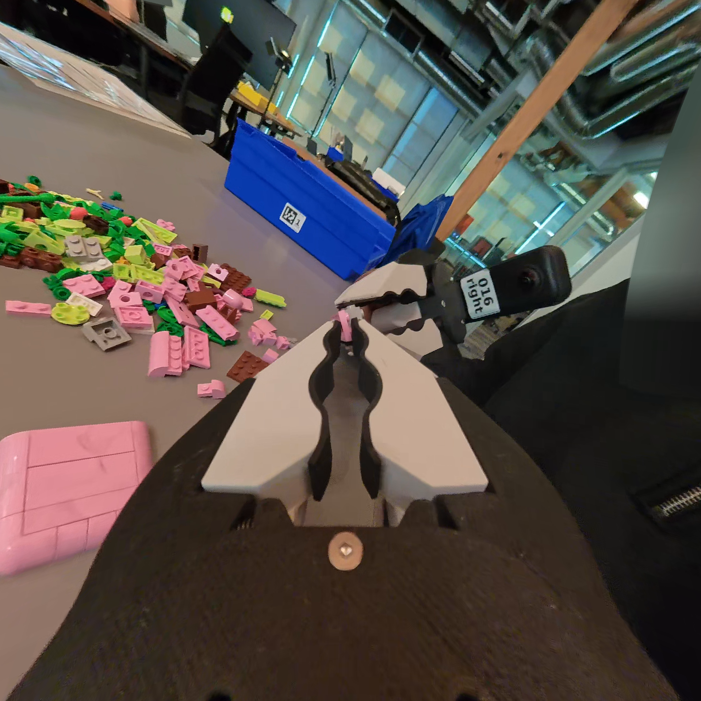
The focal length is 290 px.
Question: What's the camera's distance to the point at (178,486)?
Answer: 64mm

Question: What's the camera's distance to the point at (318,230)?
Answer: 489mm

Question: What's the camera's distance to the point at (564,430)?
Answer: 239mm

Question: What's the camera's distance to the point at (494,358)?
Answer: 389mm

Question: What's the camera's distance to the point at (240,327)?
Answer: 254mm

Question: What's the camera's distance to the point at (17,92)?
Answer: 328mm

